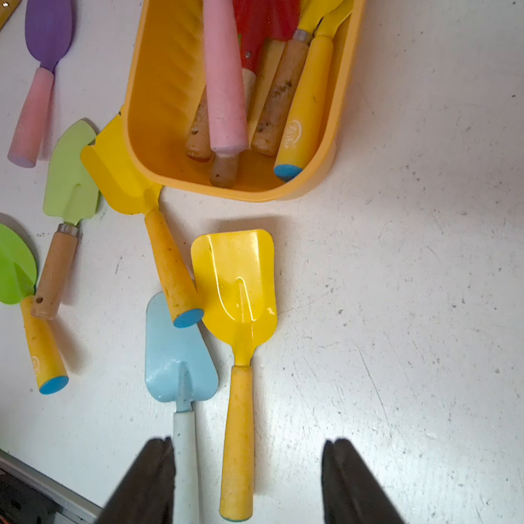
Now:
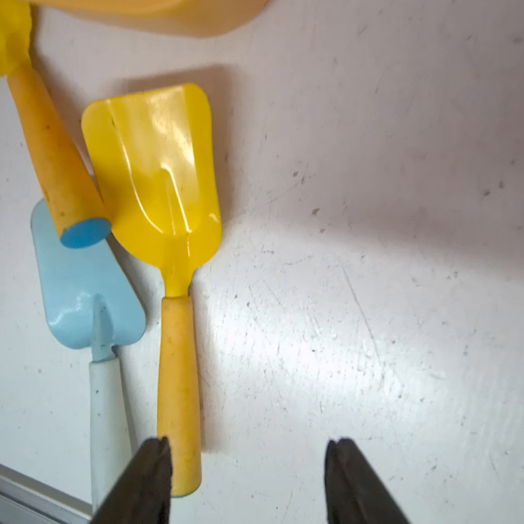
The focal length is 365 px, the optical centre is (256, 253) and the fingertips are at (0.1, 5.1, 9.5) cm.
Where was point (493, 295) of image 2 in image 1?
[465, 377]
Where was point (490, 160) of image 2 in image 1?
[454, 284]
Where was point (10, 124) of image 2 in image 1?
[137, 242]
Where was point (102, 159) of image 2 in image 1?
[200, 270]
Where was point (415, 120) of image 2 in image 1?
[404, 257]
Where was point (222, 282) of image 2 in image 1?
[274, 357]
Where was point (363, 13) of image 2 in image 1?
[369, 192]
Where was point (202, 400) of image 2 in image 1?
[255, 449]
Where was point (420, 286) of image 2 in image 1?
[414, 367]
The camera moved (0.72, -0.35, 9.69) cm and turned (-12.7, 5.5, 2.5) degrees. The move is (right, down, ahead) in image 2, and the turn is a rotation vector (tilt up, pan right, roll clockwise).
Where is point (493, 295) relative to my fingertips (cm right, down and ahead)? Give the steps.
Match in image 1: (465, 377)
Lens distortion: small
With the camera's turn undone = (465, 377) rotated by (12.7, -5.5, -2.5) degrees = (416, 281)
Parallax in x = 416 - 493 = -77 px
Pixels from centre = 416 - 256 = 160 px
Depth = (focal length * move right - pixels from centre * move ahead) / parallax = (365 * 0.72 - 160 * 9.69) / (-77) = (262.8 - 1550.4) / (-77) = -1287.6 / (-77) = 16.7 cm
Right of the camera ≈ 10.9 cm
Down from the camera ≈ 1.8 cm
From the fingertips = (right, down, depth) - fingertips = (10.9, 1.8, 16.7) - (0.1, 5.1, 9.5) = (10.8, -3.3, 7.2) cm
Between the fingers? no
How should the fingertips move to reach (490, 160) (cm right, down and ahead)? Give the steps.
Match in image 1: (454, 284)
Lens distortion: small
With the camera's turn undone = (454, 284) rotated by (12.7, -5.5, -2.5) degrees = (411, 195)
Parallax in x = 411 - 490 = -79 px
Pixels from centre = 411 - 256 = 155 px
Depth = (focal length * move right - pixels from centre * move ahead) / parallax = (365 * 0.72 - 155 * 9.69) / (-79) = (262.8 - 1501.95) / (-79) = -1239.15 / (-79) = 15.7 cm
Right of the camera ≈ 10.1 cm
Down from the camera ≈ -3.8 cm
From the fingertips = (right, down, depth) - fingertips = (10.1, -3.8, 15.7) - (0.1, 5.1, 9.5) = (10.0, -8.9, 6.2) cm
Between the fingers? no
